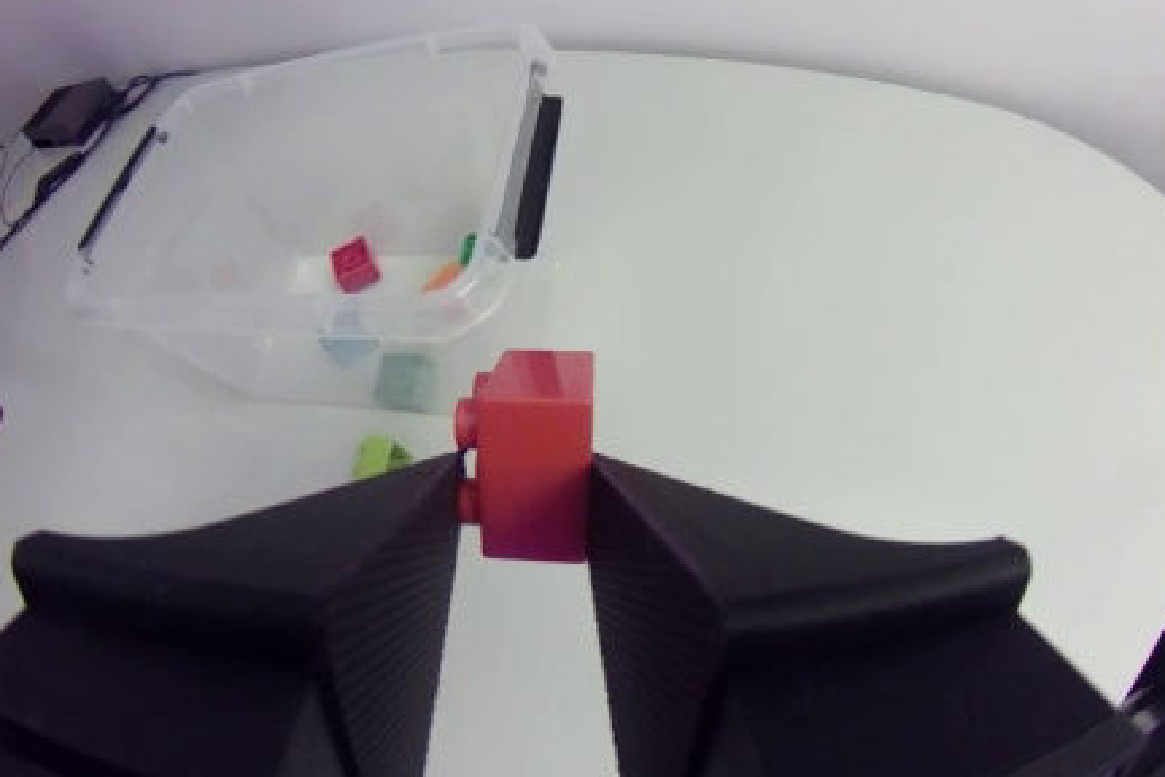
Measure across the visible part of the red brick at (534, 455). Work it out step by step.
Real span ≈ 1.9 cm
Edges: (475, 455), (591, 455)
Apparent span = 591 - 475 = 116 px
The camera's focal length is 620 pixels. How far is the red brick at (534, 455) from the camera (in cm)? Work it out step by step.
Depth = focal length × real span / apparent span = 620 × 1.9 / 116 = 10.2 cm
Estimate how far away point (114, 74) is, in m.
0.86
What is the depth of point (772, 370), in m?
0.36
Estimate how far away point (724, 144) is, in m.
0.47
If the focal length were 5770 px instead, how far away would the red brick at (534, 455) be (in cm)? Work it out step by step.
Depth = focal length × real span / apparent span = 5770 × 1.9 / 116 = 94.5 cm
